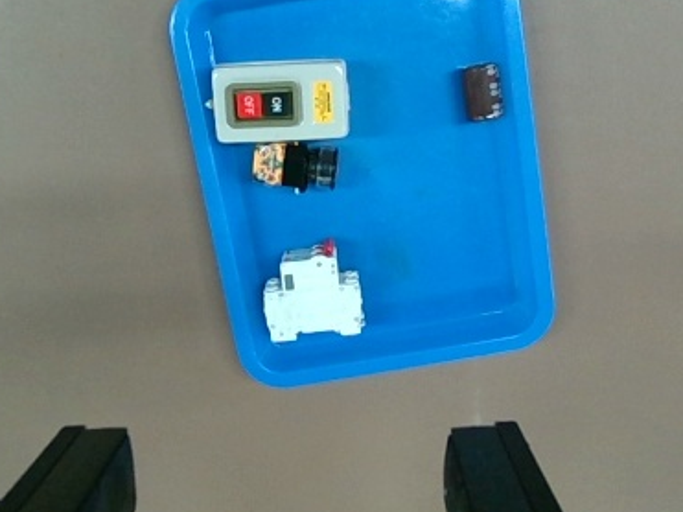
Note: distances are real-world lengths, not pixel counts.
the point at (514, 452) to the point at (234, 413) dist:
20.0 inches
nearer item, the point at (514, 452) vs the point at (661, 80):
The point at (514, 452)
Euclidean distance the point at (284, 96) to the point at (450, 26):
5.9 inches
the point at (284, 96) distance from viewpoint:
20.3 inches
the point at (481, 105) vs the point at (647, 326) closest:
The point at (481, 105)
